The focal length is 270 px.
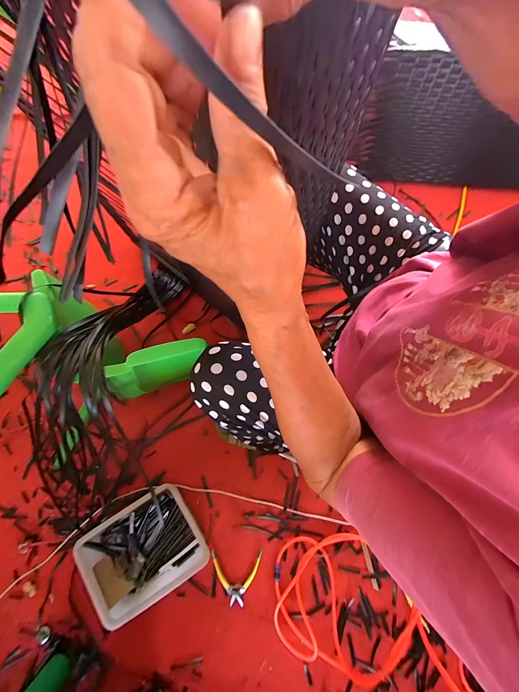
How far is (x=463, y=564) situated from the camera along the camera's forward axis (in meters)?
0.145

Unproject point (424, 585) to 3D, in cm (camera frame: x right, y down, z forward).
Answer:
(10.0, 14.5, 16.3)

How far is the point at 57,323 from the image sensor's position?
508 millimetres

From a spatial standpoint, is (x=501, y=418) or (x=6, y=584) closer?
(x=501, y=418)

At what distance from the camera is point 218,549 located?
684mm

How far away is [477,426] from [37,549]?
3.245 feet

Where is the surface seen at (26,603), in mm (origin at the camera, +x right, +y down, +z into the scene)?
(-560, 616, 648)

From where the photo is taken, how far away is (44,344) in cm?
49.4

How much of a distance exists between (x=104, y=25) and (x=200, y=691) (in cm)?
107.0

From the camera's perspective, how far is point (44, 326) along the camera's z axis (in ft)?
1.627

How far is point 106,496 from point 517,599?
0.830 m

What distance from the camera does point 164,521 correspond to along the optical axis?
26.64 inches

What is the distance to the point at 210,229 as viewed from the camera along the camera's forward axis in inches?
4.09

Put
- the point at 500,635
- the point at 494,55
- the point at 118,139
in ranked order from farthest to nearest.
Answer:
the point at 494,55
the point at 500,635
the point at 118,139

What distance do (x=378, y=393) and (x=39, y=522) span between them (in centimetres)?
93.9

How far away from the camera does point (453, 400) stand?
18.7cm

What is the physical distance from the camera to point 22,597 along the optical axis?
652mm

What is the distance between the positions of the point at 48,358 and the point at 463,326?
2.027ft

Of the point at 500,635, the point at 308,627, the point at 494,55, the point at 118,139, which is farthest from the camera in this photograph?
the point at 308,627

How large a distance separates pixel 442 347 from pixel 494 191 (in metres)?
1.055

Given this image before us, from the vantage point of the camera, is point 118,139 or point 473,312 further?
point 473,312

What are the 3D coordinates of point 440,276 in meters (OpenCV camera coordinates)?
(0.198, -0.075, 0.295)

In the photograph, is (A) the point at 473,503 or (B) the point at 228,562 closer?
(A) the point at 473,503
